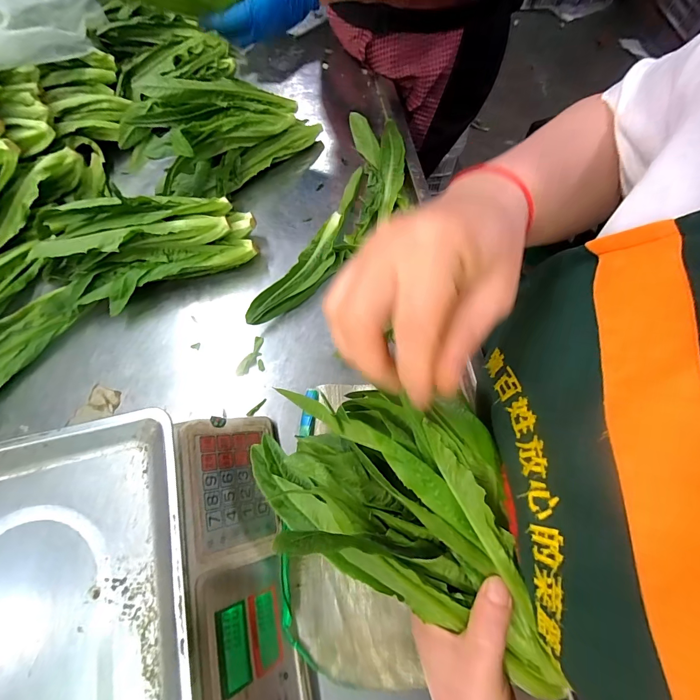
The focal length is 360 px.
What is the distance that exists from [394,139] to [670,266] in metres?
0.480

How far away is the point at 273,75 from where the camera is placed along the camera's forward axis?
0.637 metres

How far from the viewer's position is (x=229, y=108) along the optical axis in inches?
19.62

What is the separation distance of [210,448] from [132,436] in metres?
0.066

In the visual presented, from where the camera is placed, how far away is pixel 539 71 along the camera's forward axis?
5.817ft

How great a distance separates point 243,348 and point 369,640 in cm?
33.7

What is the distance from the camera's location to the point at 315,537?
19.6 cm

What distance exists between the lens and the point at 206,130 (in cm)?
48.0

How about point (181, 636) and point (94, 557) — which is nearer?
point (181, 636)

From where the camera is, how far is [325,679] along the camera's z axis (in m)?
0.326

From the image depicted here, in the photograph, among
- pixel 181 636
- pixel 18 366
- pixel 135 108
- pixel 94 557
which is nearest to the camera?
pixel 181 636

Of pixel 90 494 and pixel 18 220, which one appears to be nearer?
pixel 90 494

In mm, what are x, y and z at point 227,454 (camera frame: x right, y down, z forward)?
(-121, 103, 352)

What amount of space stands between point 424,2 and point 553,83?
1659mm

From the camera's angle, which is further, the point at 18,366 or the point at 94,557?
the point at 18,366

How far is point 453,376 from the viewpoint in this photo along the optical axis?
6.28 inches

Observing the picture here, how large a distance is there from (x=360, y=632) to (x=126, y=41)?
0.918 m

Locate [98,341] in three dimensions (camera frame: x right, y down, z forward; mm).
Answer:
(-314, -10, 447)

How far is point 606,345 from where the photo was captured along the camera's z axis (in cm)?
17.9

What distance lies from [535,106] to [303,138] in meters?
1.676

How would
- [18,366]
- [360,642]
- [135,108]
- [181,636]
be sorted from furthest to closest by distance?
[135,108] > [18,366] > [360,642] > [181,636]

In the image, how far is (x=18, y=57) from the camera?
455 millimetres

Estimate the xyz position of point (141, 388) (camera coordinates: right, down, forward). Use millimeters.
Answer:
(-254, 47, 435)
